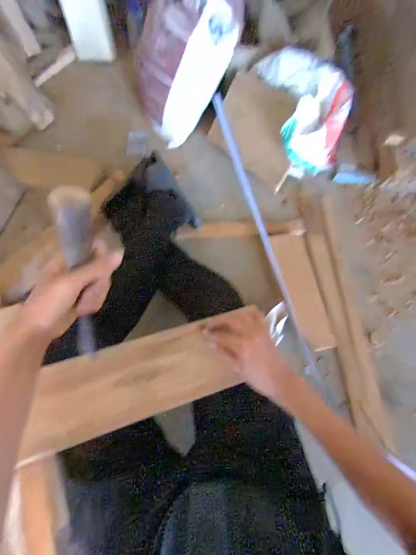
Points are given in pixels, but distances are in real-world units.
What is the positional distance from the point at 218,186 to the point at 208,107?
37.1 cm

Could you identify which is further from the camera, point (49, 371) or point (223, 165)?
point (223, 165)

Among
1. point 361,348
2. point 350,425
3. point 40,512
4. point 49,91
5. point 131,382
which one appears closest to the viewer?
point 131,382

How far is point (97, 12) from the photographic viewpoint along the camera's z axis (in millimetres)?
1056

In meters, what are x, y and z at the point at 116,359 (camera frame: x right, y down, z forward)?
(-0.142, 0.127, 0.413)

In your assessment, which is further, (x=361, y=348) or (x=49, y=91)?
(x=49, y=91)

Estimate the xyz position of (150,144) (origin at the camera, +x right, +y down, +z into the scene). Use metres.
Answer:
(-0.209, -0.482, 0.963)

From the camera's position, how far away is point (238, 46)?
910 millimetres

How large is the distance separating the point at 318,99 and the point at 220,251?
1.804ft

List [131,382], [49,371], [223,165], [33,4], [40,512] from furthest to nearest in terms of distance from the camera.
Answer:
[33,4], [223,165], [40,512], [131,382], [49,371]

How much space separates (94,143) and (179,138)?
16.35 inches

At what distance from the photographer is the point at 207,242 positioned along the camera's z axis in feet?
2.652

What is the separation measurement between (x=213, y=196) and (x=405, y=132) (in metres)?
0.617

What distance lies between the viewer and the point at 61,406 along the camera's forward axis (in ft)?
1.215

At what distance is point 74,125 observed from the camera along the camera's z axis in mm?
1082

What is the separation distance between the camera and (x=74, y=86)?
1.035m

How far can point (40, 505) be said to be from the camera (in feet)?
1.758

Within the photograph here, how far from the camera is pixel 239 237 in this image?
80.3cm

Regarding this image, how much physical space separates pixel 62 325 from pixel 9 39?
56.52 inches

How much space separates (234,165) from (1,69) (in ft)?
2.715

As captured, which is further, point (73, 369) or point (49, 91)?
point (49, 91)

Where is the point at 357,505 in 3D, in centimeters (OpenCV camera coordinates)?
(19.8, 30.2, 35.1)

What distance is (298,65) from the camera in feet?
2.634
